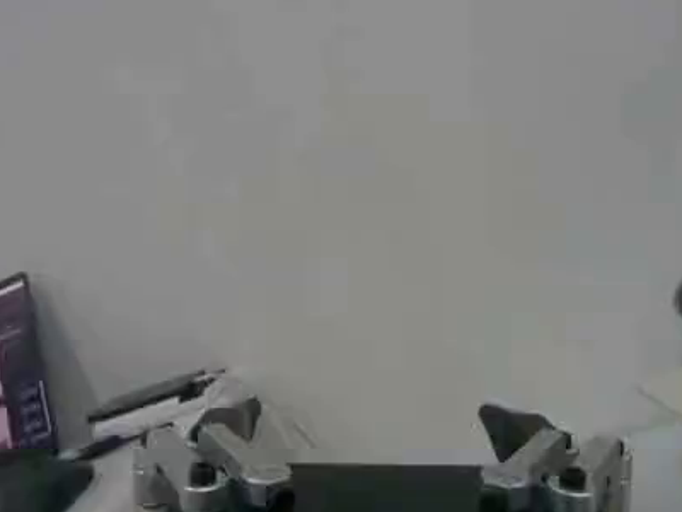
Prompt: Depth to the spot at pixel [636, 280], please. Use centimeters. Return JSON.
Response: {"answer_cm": 62.0}

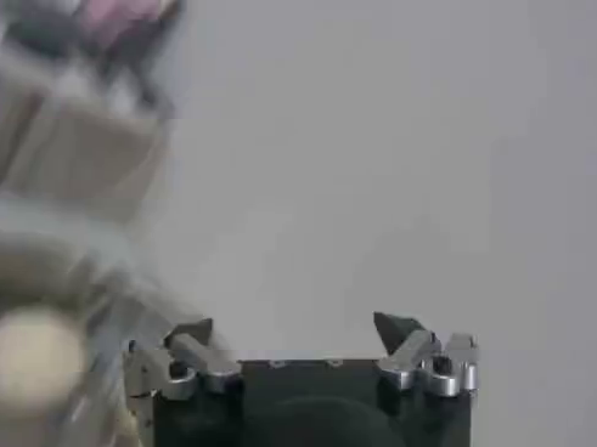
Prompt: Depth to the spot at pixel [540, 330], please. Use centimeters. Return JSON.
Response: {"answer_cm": 36.2}

